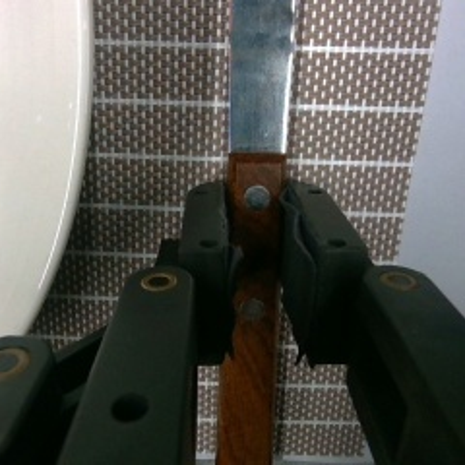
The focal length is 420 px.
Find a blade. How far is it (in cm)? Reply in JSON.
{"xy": [256, 124], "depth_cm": 9.3}
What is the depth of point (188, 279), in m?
0.073
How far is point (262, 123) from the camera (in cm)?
9.3
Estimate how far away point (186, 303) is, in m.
0.067
